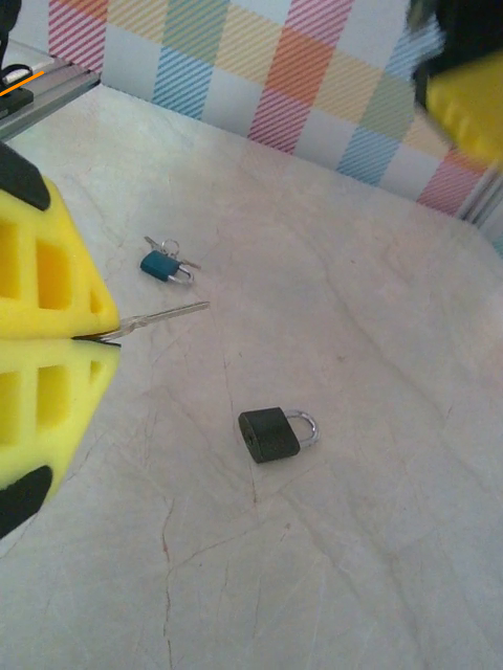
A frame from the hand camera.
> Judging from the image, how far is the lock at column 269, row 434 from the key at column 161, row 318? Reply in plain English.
My estimate is 0.120 m.
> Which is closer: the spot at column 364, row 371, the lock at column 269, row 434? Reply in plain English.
The lock at column 269, row 434, I think.
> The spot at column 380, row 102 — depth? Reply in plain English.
Around 0.691 m.
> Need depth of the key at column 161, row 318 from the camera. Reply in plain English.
0.304 m from the camera.
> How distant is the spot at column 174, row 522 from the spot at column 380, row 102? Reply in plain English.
The distance is about 0.733 m.
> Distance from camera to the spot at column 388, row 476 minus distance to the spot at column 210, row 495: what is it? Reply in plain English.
The spot at column 388, row 476 sits 0.049 m further back.
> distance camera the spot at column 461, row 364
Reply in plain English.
It's 0.397 m away.
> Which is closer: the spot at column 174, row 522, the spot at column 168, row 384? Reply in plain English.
the spot at column 174, row 522
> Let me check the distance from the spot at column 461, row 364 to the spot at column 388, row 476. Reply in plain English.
Estimated: 0.184 m.
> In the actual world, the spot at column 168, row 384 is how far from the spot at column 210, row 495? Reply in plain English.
~0.076 m
